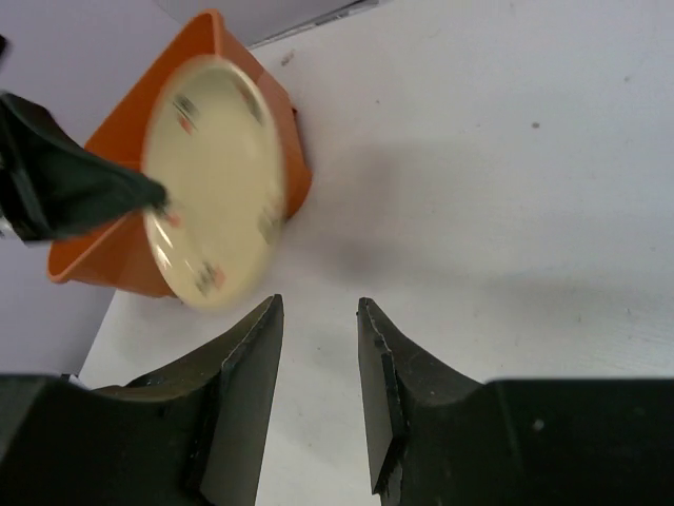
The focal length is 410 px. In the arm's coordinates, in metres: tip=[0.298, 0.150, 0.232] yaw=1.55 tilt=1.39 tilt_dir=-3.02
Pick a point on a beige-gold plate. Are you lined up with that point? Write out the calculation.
Beige-gold plate: at (212, 150)
Where the gripper would land if lowered vertically: (512, 386)
Error right in the image ≈ -0.110 m
Error up in the image ≈ 0.136 m
Image right, in the arm's axes = (cos(yaw), sin(yaw)) = (cos(1.55), sin(1.55)) = (0.021, 1.000)
Image up, in the arm's axes = (-sin(yaw), cos(yaw)) = (-1.000, 0.021)
Move = error right * image right + error up * image up = -0.110 * (0.021, 1.000) + 0.136 * (-1.000, 0.021) = (-0.138, -0.107) m
Goal = tip + move = (0.298, 0.150) + (-0.138, -0.107) = (0.160, 0.043) m
Distance to move = sqrt((-0.138)^2 + (-0.107)^2) = 0.175 m
Lined up (within 0.02 m)? 0.175 >= 0.02, so no
